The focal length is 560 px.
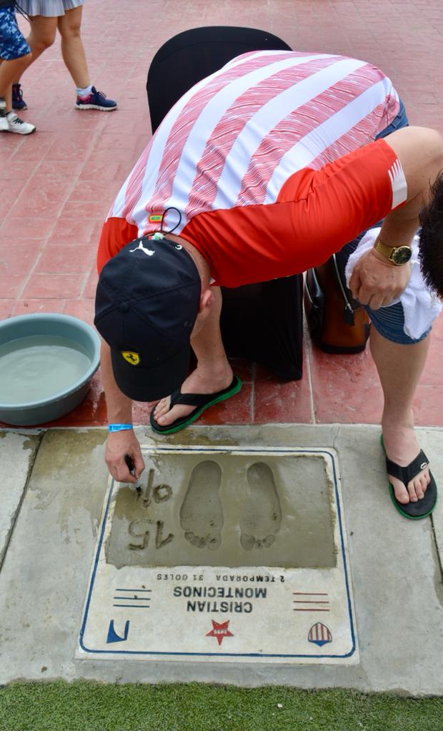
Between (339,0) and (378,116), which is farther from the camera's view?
(339,0)

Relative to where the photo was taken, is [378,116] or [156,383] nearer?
[156,383]

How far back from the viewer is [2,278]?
278cm

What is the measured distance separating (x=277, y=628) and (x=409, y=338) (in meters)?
0.91

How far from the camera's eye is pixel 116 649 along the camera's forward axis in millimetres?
1541

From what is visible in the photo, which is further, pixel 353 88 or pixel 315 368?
pixel 315 368

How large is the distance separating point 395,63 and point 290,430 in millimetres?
4193

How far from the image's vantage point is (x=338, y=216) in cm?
133

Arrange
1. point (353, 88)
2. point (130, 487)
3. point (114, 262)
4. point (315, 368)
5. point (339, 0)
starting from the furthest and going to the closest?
point (339, 0), point (315, 368), point (130, 487), point (353, 88), point (114, 262)

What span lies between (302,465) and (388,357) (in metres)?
0.48

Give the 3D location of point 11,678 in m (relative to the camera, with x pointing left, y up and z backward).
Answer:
(0.56, -0.84, -1.50)

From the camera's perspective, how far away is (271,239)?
1311mm

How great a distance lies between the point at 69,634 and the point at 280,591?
61cm

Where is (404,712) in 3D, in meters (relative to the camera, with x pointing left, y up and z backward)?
(-0.47, -0.88, -1.42)

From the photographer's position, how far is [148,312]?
120 cm

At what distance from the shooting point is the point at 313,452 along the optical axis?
1.97 metres

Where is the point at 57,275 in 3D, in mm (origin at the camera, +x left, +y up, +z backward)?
(814, 449, -2783)

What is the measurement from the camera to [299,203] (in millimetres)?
1303

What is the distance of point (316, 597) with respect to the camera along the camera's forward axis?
162 cm

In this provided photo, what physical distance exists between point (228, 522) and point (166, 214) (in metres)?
0.99

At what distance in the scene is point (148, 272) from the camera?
120cm

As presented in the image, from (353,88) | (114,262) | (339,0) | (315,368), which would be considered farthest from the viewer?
(339,0)

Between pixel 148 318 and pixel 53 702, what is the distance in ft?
3.45
